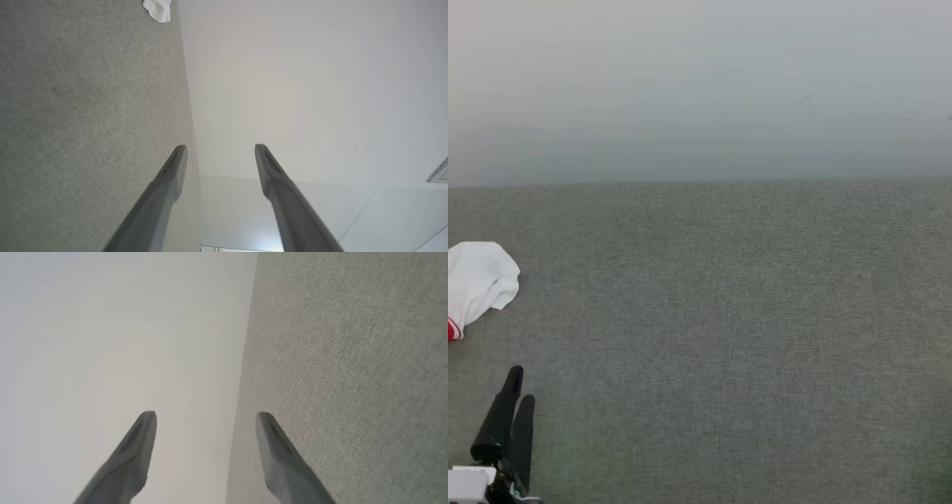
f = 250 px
Operator: how far away is the surface at (438, 488) from the surface at (69, 286)
Answer in a sentence.
Robot: The distance is about 60.1 cm.
Operator: Please report the distance between the lens and the surface at (95, 278). Answer in a sentence.
Robot: The depth is 49.5 cm.
Operator: How far do you reckon the surface at (409, 323) is from the surface at (95, 278)? Tell me briefly.
Robot: About 54.0 cm.
Operator: Is the surface at (409, 323) less than 6.7 cm out from the lens? (yes/no)
Robot: No
Operator: Is the surface at (69, 286) or is the surface at (38, 456) the farther one from the camera? Answer in a sentence.
Robot: The surface at (38, 456) is more distant.
